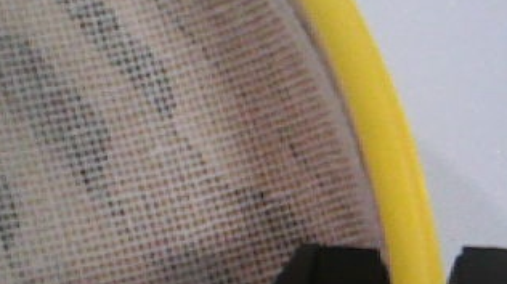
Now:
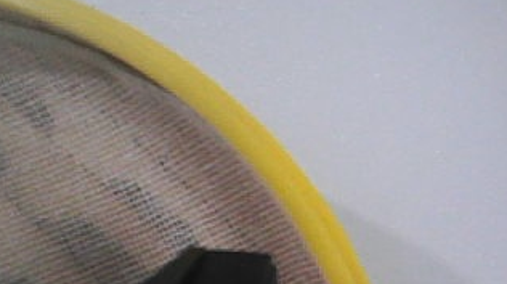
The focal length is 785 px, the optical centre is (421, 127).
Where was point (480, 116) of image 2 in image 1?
out of view
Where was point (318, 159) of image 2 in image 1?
hidden
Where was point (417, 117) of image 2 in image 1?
out of view
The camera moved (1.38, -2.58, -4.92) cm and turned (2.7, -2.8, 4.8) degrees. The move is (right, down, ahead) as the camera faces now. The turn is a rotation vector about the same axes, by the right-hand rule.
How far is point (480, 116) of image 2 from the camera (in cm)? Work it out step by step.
Same point in image 1: out of view, so can't triangulate
Depth by eye ≈ 29.1 cm
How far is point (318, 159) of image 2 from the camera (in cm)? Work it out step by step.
Same point in image 1: hidden, so can't triangulate
Depth by eye ≈ 28.0 cm
